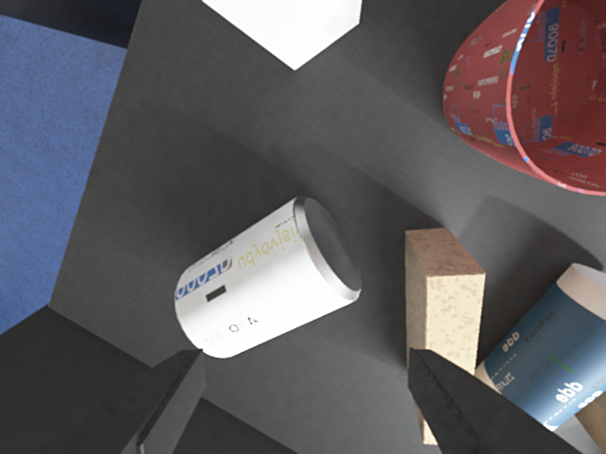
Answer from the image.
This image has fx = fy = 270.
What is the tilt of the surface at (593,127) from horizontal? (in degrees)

approx. 85°

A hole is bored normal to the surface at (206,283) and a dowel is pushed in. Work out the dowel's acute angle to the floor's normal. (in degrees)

approx. 47°

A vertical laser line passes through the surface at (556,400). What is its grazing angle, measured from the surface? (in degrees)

approx. 76°

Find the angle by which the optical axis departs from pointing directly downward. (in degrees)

approx. 25°

